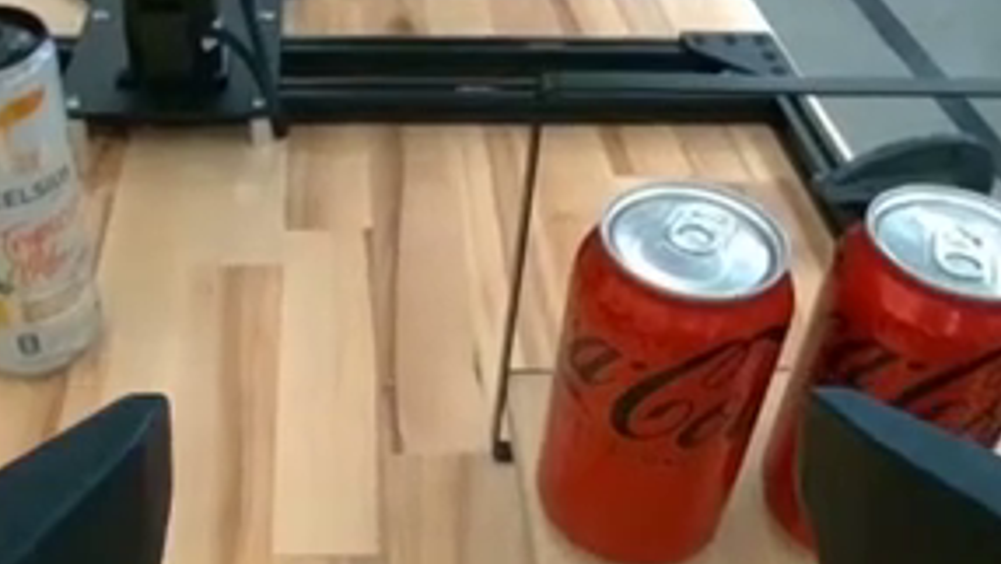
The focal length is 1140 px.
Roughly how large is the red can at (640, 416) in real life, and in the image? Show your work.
Physical size ≈ 12.7 cm
Opposite edges: (595, 554), (716, 189)
Apparent size = √((716 - 595)² + (554 - 189)²) = 385 px
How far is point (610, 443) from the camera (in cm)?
34.7
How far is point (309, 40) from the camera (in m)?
0.721
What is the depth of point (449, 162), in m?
0.653
